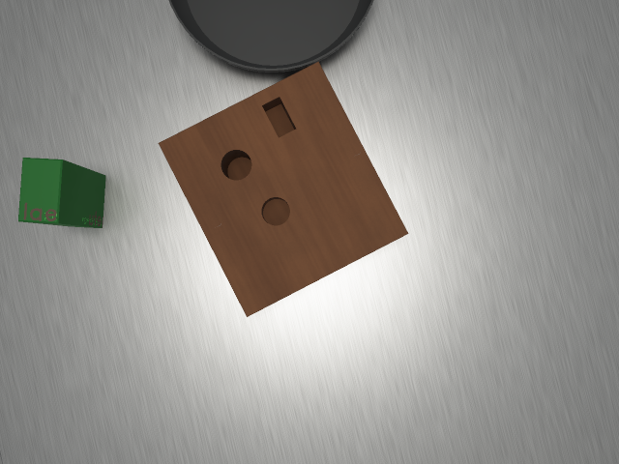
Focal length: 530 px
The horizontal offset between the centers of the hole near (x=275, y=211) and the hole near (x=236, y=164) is 3.8 cm.
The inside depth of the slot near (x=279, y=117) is 1.6 cm.
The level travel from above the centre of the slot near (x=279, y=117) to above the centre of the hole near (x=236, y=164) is 4.1 cm.
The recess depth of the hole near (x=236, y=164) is 2.7 cm.
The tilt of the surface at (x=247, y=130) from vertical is 90°.
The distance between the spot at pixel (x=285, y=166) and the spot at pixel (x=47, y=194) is 13.9 cm.
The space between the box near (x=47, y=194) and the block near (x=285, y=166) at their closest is 4.8 cm.
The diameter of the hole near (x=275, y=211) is 1.8 cm.
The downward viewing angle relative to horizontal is 88°.
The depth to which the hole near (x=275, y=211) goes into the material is 1.2 cm.
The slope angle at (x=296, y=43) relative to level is 0°.
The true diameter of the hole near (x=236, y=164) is 1.9 cm.
